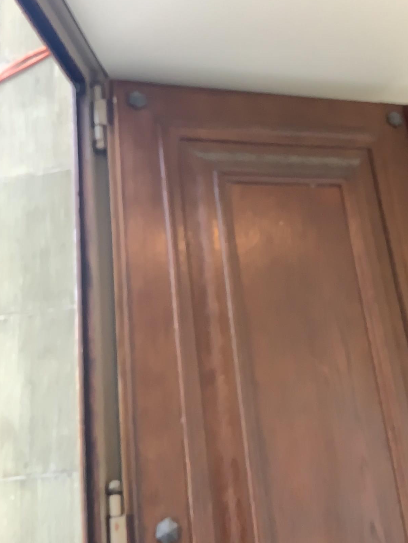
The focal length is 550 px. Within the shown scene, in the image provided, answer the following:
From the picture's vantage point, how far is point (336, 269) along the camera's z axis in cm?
177

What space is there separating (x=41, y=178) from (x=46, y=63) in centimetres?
47

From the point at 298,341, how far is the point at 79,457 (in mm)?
706

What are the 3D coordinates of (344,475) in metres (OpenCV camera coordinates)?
(0.40, 0.58, 1.57)

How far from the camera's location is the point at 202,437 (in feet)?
4.91

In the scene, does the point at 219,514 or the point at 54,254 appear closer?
the point at 219,514

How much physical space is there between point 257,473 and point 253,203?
808 millimetres

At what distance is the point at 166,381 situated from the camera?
152 cm

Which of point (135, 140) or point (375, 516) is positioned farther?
point (135, 140)

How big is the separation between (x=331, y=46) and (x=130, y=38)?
2.19 ft

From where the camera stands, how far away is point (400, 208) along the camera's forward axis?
192 cm

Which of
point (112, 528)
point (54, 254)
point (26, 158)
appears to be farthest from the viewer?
point (26, 158)

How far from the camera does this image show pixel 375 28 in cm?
176

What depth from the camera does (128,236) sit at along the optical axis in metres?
1.65

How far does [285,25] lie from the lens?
1.72 meters

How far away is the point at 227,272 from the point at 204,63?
0.74m

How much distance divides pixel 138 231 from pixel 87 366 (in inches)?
16.9

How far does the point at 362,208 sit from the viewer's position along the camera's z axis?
6.16ft

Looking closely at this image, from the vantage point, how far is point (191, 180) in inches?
69.1

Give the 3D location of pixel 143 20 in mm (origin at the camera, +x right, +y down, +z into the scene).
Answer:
(-181, -752, 1647)

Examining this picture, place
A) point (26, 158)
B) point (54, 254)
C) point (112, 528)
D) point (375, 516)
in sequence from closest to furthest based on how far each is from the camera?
point (112, 528) < point (375, 516) < point (54, 254) < point (26, 158)

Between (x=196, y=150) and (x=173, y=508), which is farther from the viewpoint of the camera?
(x=196, y=150)

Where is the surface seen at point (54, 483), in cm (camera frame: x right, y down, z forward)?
(-44, 63, 166)
